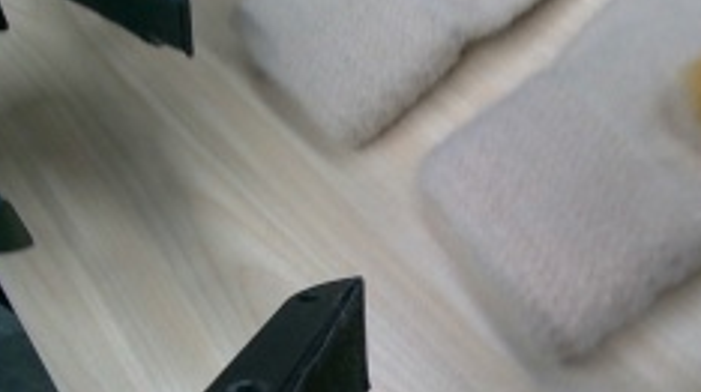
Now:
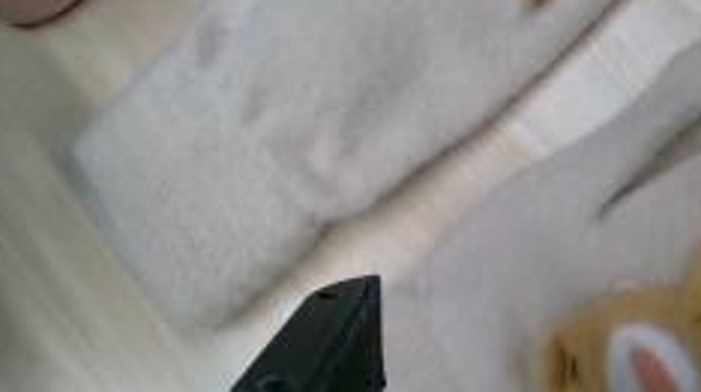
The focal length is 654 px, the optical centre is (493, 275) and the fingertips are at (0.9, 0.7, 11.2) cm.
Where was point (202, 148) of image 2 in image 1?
out of view
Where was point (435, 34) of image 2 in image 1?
out of view
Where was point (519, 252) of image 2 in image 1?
[652, 29]
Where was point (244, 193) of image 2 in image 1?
[393, 16]
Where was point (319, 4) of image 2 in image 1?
out of view
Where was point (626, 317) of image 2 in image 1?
out of view
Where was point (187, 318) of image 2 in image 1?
[343, 125]
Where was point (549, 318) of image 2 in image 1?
[690, 63]
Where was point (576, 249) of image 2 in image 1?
out of view
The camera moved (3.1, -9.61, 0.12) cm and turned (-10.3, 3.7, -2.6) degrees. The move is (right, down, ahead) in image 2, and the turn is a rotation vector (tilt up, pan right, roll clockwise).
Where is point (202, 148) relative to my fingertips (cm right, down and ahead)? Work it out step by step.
In image 1: out of view, so can't triangulate
Depth ~ 18.7 cm
Right of the camera = (x - centre x) * depth / focal length = (202 - 493) * 18.7 / 654 = -8.3 cm
Down from the camera = (y - centre y) * depth / focal length = (148 - 275) * 18.7 / 654 = -3.6 cm
From the fingertips = (right, down, depth) - fingertips = (-8.3, -3.6, 18.7) - (0.9, 0.7, 11.2) = (-9.2, -4.3, 7.5) cm
Between the fingers? no
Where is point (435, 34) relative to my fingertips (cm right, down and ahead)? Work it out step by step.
In image 1: out of view, so can't triangulate
Depth ~ 18.9 cm
Right of the camera = (x - centre x) * depth / focal length = (435 - 493) * 18.9 / 654 = -1.7 cm
Down from the camera = (y - centre y) * depth / focal length = (34 - 275) * 18.9 / 654 = -7.0 cm
From the fingertips = (right, down, depth) - fingertips = (-1.7, -7.0, 18.9) - (0.9, 0.7, 11.2) = (-2.6, -7.7, 7.7) cm
Between the fingers? no
